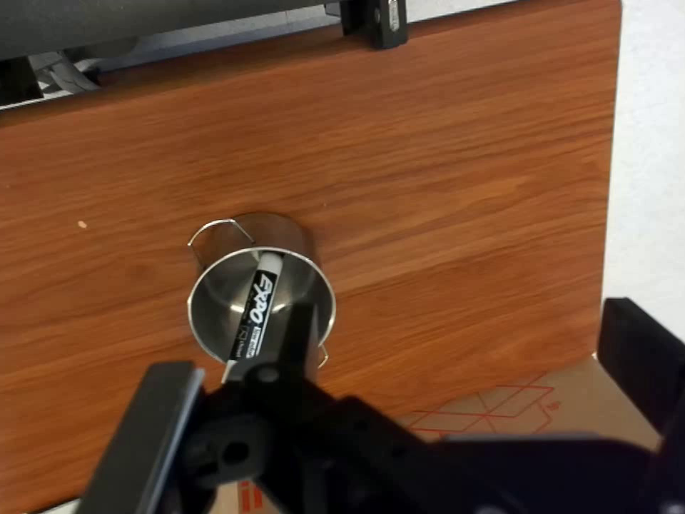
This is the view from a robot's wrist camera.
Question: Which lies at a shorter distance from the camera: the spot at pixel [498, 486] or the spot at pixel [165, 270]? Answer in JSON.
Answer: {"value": "spot at pixel [498, 486]"}

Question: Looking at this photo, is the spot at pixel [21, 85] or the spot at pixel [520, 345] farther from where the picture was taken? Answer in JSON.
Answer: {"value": "spot at pixel [520, 345]"}

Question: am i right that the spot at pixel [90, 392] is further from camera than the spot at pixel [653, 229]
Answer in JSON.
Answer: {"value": false}

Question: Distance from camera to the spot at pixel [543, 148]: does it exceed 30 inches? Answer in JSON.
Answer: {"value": false}

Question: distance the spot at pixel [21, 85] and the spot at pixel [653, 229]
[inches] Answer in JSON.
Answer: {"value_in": 56.0}

